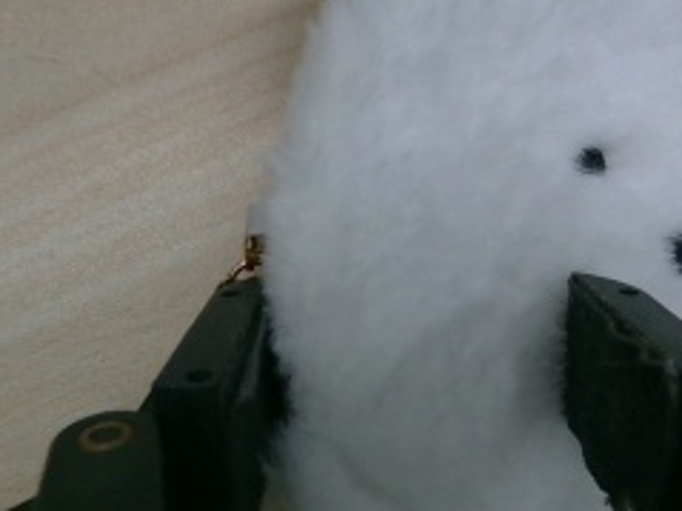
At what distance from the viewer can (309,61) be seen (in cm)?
10.3

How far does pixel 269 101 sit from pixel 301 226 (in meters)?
0.030

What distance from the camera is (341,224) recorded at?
0.096 m

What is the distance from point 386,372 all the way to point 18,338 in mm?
63

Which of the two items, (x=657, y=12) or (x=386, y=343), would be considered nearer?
(x=386, y=343)

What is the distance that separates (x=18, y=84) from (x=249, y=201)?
4.7 cm

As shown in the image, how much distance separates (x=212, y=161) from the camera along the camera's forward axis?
0.376ft

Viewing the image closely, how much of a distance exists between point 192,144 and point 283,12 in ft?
0.099

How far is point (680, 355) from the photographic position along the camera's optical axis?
0.225ft

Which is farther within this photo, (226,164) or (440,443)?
(226,164)

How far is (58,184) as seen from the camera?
0.362 feet

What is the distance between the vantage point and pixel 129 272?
4.33 inches

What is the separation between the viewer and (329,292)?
0.094 metres

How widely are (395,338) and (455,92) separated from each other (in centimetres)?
4.1

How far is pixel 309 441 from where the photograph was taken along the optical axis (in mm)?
92

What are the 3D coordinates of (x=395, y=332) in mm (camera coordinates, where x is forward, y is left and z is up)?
(93, -8, -12)

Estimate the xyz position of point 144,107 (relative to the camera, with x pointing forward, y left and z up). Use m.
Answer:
(0.114, 0.035, 0.027)

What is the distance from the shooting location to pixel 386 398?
0.092 m

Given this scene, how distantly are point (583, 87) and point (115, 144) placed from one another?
0.273ft

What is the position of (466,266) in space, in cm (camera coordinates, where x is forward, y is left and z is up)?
(9.8, -2.0, -0.2)
